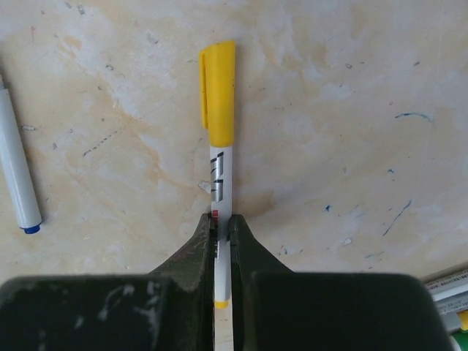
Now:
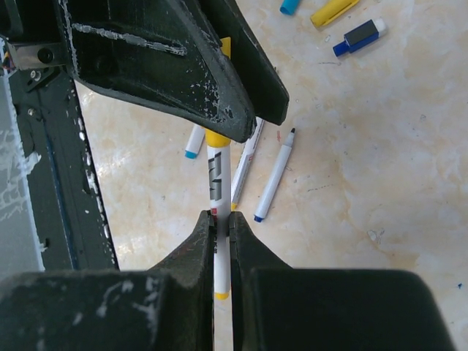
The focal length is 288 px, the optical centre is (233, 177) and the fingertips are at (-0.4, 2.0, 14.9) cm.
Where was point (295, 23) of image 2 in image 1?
out of view
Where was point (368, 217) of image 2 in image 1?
[191, 164]
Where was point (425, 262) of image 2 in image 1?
[284, 196]
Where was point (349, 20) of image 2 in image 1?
out of view
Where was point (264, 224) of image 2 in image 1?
[48, 228]
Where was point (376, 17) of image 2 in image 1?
out of view
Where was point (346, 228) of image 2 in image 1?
[167, 190]
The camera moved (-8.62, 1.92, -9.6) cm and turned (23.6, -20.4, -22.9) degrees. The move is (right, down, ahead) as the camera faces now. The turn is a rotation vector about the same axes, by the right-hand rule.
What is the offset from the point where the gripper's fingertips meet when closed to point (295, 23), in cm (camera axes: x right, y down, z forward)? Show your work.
In image 1: out of view, so can't triangulate
Depth ≈ 25.6 cm
Right of the camera ≈ 5.5 cm
Down from the camera ≈ -14.0 cm
Offset = (right, down, depth) − fingertips = (5.5, -14.0, 25.6) − (-0.4, 2.0, 14.9) = (5.9, -16.0, 10.7) cm
If I closed now, would that point be between the fingertips? no
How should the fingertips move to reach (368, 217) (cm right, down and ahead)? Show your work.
In image 1: (191, 164)
Lens distortion: small
With the camera's turn undone = (191, 164) rotated by (-23.6, 20.4, 22.9) degrees = (278, 291)
Parallax in x = 278 − 368 = -90 px
Pixels from centre = 278 − 233 = 45 px
Depth = (focal length × move right − pixels from centre × move ahead) ÷ parallax = (288 × (-8.62) − 45 × (-9.6)) ÷ (-90) = (-2482.56 − (-432)) ÷ (-90) = -2050.56 ÷ (-90) = 22.8 cm
Right of the camera = (x − centre x) × depth ÷ focal length = (368 − 233) × 22.8 ÷ 288 = 10.7 cm
Down from the camera = (y − centre y) × depth ÷ focal length = (217 − 177) × 22.8 ÷ 288 = 3.2 cm
Offset = (right, down, depth) − fingertips = (10.7, 3.2, 22.8) − (-0.4, 2.0, 14.9) = (11.1, 1.2, 7.9) cm
If I closed now, would that point be between the fingertips? no
